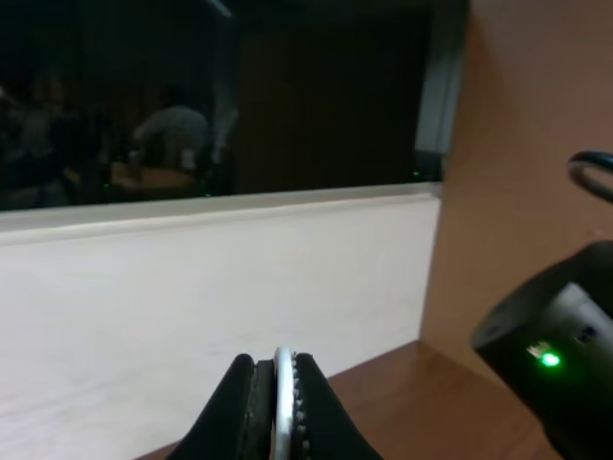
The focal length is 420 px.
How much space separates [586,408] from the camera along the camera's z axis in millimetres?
150

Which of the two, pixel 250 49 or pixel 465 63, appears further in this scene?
pixel 465 63

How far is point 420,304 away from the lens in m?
1.012

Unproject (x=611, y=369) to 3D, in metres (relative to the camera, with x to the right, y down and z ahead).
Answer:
(0.102, 0.047, 0.146)

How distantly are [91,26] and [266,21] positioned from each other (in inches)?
10.67

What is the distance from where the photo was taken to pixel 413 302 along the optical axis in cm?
98.7

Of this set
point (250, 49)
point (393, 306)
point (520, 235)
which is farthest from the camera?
point (393, 306)

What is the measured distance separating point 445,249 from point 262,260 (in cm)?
48.2

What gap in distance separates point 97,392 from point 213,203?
0.999 feet

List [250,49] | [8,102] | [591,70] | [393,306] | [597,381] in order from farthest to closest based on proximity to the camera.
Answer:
[393,306] > [591,70] > [250,49] > [8,102] > [597,381]

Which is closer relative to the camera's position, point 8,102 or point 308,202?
point 8,102

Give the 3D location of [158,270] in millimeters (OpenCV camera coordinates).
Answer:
(-199, 54, 546)

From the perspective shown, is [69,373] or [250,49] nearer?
[69,373]

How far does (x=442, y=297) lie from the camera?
0.977 m

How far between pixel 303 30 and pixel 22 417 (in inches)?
27.88

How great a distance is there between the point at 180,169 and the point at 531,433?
76.8 cm

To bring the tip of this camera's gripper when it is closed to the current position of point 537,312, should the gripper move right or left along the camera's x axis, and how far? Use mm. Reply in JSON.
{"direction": "right", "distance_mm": 91}

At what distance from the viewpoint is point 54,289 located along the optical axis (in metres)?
0.464

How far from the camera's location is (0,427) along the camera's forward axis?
46.4cm

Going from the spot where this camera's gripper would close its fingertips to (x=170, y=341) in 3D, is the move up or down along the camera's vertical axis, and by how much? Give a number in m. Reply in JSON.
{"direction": "down", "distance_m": 0.128}

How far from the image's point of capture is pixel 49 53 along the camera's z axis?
49.0 centimetres

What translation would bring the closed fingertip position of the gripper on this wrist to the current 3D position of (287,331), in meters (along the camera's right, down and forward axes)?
(-0.026, 0.147, 0.645)

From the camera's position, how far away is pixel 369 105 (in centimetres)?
85.7

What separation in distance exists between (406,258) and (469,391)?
0.296 meters

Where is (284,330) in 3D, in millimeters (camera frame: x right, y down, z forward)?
(-41, 177, 734)

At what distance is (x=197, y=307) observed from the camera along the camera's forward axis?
1.974ft

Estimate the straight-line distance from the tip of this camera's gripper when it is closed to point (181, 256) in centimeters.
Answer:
49.8
